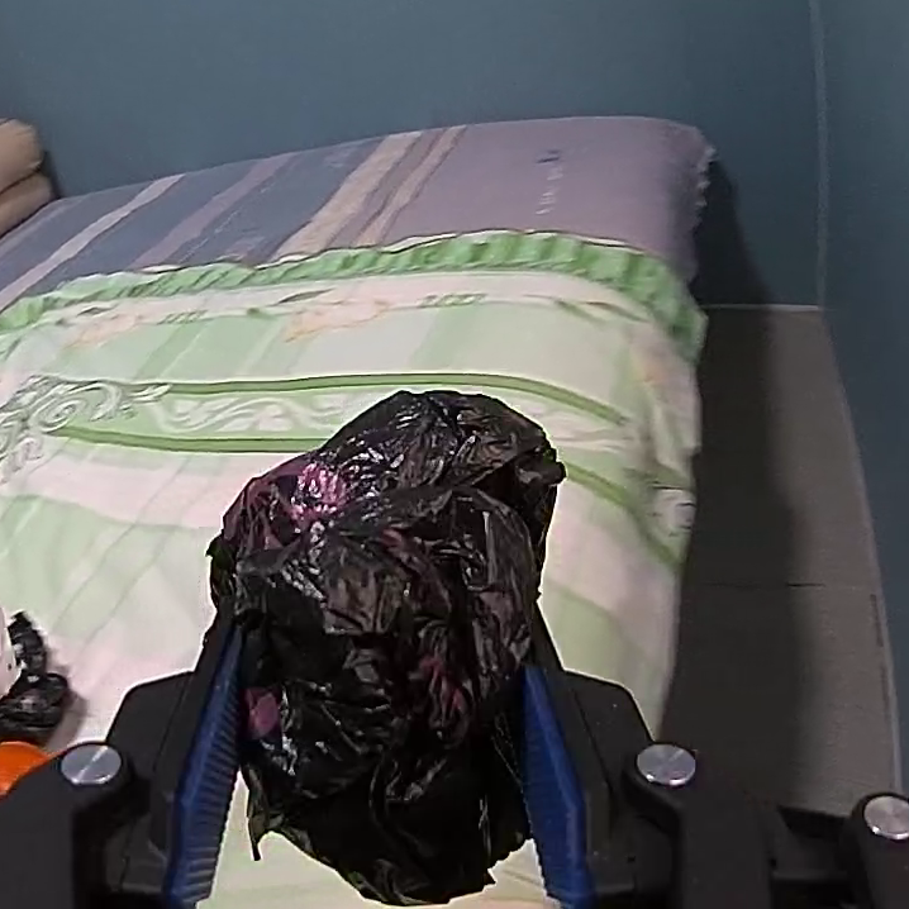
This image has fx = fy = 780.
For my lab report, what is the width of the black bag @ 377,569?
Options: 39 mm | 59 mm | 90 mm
39 mm
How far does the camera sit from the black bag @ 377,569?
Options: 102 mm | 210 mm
102 mm
